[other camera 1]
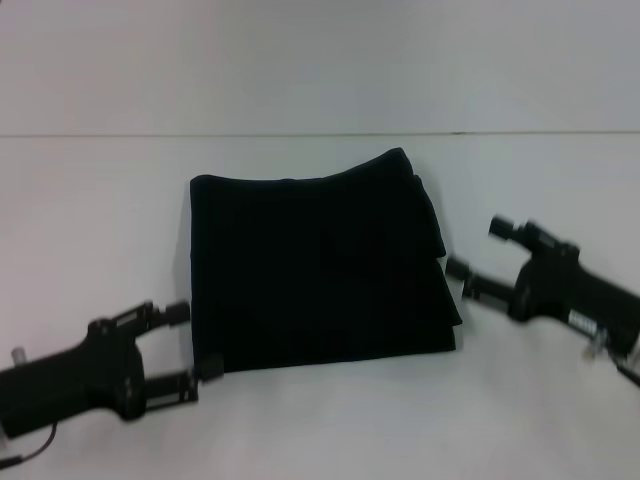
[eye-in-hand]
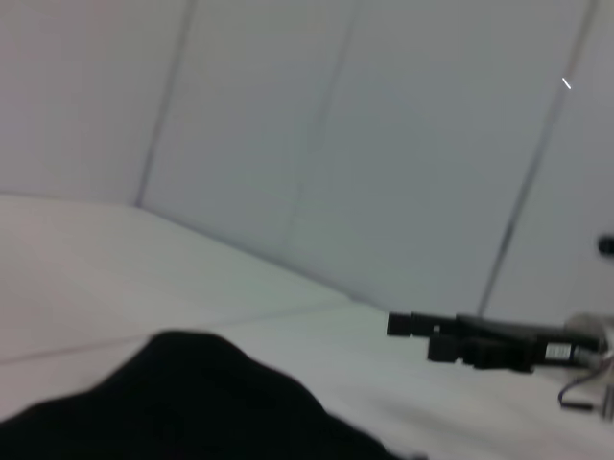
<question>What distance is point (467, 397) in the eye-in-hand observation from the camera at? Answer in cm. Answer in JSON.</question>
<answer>{"result_cm": 66.8}</answer>
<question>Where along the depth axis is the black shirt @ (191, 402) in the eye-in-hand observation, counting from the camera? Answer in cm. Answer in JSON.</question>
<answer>{"result_cm": 47.3}</answer>
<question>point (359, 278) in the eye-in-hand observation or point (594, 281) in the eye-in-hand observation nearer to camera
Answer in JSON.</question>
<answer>{"result": "point (594, 281) in the eye-in-hand observation"}</answer>
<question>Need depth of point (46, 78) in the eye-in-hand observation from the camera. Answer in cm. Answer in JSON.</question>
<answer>{"result_cm": 101.1}</answer>
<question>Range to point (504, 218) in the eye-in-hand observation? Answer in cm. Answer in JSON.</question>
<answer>{"result_cm": 88.7}</answer>
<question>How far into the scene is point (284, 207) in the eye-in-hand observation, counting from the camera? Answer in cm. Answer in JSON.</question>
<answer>{"result_cm": 108.6}</answer>
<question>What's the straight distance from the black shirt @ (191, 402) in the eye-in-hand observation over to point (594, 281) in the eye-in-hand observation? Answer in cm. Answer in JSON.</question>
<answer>{"result_cm": 61.6}</answer>
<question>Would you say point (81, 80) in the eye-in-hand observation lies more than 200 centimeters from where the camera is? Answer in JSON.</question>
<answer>{"result": false}</answer>
